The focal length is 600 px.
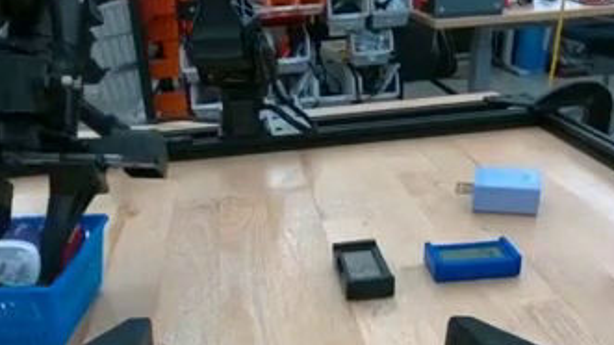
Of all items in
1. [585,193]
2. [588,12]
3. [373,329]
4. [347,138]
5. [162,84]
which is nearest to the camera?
[373,329]

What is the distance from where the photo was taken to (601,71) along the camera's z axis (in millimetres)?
3048

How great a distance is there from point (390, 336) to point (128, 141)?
8.20 inches

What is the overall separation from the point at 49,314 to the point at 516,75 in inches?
149.87

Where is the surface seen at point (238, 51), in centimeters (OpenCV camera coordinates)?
(-7.9, -13.5, 68.5)

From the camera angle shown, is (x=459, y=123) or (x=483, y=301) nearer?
(x=483, y=301)

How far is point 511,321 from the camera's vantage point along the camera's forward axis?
391mm

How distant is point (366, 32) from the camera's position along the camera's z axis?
2.291 meters

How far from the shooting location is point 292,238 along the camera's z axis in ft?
1.702

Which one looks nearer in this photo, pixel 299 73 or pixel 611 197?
pixel 611 197

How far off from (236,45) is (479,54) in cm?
201.9

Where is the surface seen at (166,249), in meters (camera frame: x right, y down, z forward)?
(-0.123, 0.067, 0.506)

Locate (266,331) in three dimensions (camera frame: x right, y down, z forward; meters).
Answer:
(-0.028, 0.106, 0.389)

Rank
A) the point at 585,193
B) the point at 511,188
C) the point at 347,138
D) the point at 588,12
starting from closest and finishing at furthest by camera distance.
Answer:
the point at 511,188
the point at 585,193
the point at 347,138
the point at 588,12

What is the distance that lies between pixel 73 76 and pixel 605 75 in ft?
10.239

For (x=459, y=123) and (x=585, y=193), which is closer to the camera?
(x=585, y=193)

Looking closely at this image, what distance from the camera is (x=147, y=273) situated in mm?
468

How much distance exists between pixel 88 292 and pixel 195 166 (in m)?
0.301

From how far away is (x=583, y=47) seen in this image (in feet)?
9.526

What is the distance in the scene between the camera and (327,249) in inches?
19.45

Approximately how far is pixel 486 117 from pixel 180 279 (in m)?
0.467

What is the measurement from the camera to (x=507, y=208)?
542 mm

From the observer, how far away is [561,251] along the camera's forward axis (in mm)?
476
